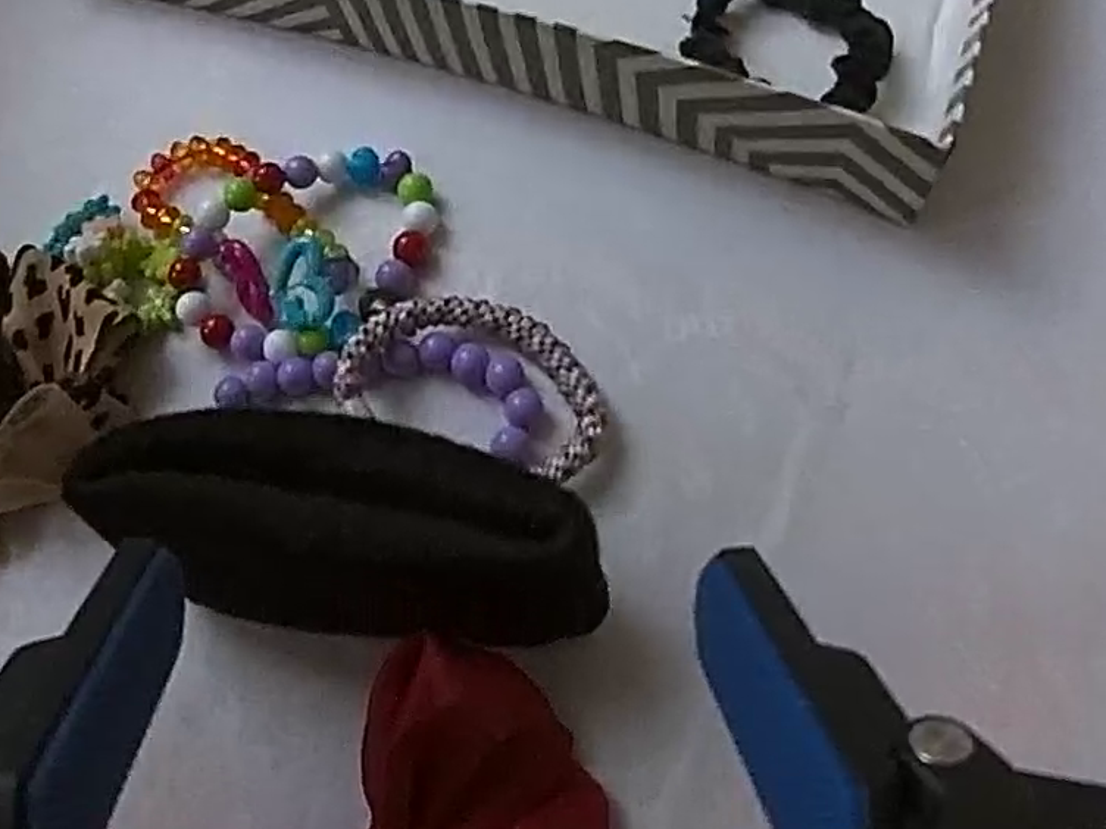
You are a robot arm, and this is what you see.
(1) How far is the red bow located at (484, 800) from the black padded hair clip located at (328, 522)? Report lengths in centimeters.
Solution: 7 cm.
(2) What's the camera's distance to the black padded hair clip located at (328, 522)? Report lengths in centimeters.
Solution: 17 cm.
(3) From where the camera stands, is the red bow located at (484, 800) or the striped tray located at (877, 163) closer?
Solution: The red bow.
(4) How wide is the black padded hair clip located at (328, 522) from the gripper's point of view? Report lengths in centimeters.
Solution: 4 cm.
